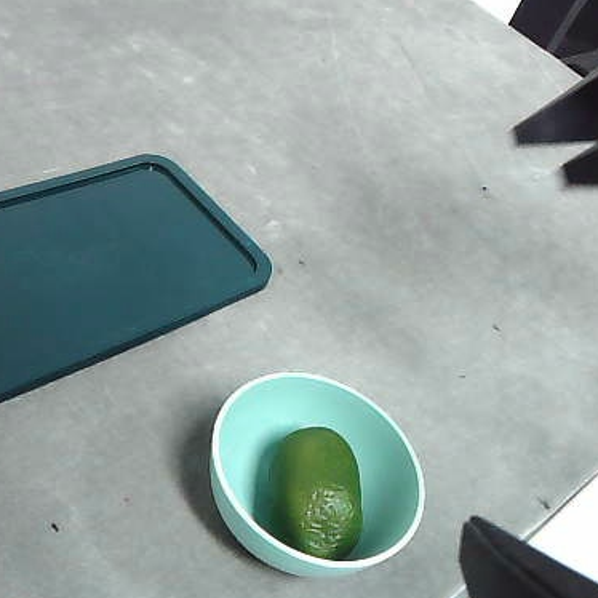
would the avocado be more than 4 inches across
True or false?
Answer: False.
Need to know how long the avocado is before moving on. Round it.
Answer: Approximately 3 inches.
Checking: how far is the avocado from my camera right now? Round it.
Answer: It's roughly 15 inches from the lens.
